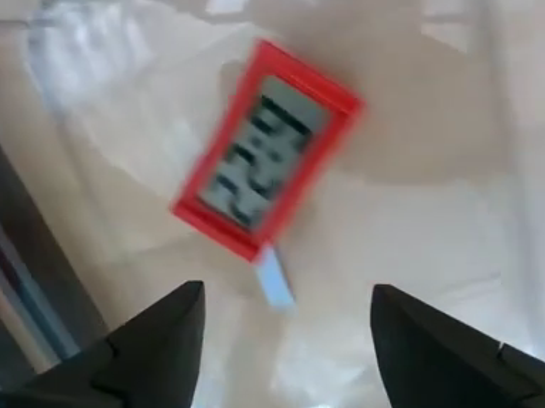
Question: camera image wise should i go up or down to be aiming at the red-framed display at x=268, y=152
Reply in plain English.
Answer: Up from the camera's view.

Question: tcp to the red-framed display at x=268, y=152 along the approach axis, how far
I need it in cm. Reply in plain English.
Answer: 4.3 cm forward.

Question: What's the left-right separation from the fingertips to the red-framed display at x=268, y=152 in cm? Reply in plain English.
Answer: Just about 0.3 cm left.

